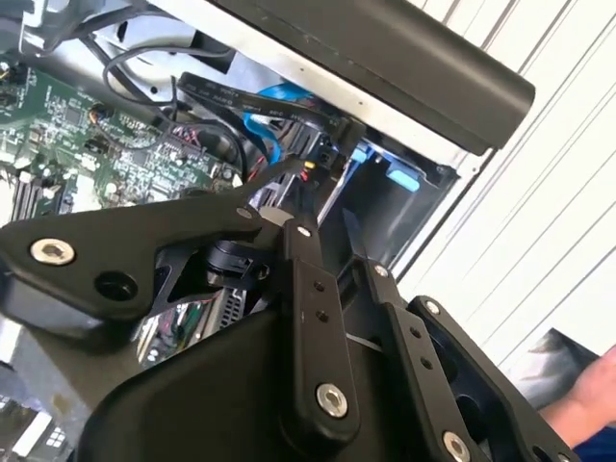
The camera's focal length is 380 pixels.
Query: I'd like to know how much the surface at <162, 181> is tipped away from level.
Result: 2°
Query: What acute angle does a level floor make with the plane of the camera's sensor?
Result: 27°
